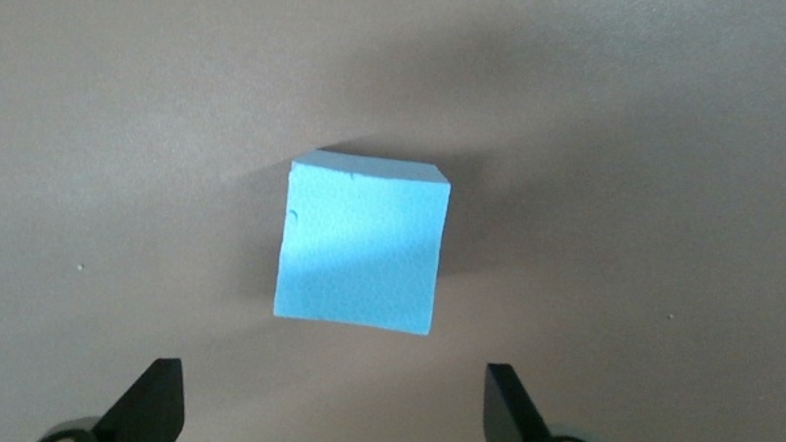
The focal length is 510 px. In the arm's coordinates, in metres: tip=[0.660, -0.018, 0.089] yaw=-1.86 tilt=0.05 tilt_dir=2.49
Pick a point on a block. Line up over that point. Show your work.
Block: at (363, 248)
Spot straight below the gripper: (349, 300)
Gap right in the picture ≈ 0.010 m
Gap up in the picture ≈ 0.041 m
Picture right, in the arm's axes = (cos(yaw), sin(yaw)) = (cos(-1.86), sin(-1.86)) = (-0.285, -0.958)
Picture up, in the arm's axes = (-sin(yaw), cos(yaw)) = (0.958, -0.285)
Move = gap right · picture right + gap up · picture up = 0.010 · (-0.285, -0.958) + 0.041 · (0.958, -0.285) = (0.036, -0.021) m
New position = tip + move = (0.660, -0.018) + (0.036, -0.021) = (0.696, -0.039) m
Distance to move = √(0.036² + (-0.021)²) = 0.042 m
Lined up before moving (within 0.02 m)? 0.042 ≥ 0.02, so no
